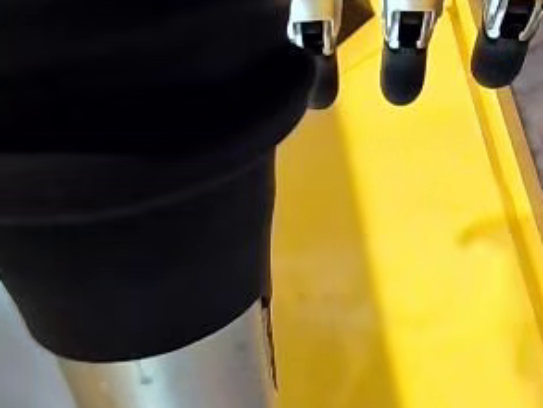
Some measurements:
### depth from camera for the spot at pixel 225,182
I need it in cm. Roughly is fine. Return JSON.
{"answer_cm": 6}

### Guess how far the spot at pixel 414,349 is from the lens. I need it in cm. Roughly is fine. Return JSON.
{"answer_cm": 42}

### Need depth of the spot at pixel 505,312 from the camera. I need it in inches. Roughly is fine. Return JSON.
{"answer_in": 15}

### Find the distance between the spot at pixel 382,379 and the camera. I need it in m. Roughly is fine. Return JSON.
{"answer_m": 0.44}

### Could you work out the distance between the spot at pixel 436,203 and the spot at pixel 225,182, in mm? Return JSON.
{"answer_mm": 387}

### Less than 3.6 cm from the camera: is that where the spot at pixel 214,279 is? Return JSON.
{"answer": false}

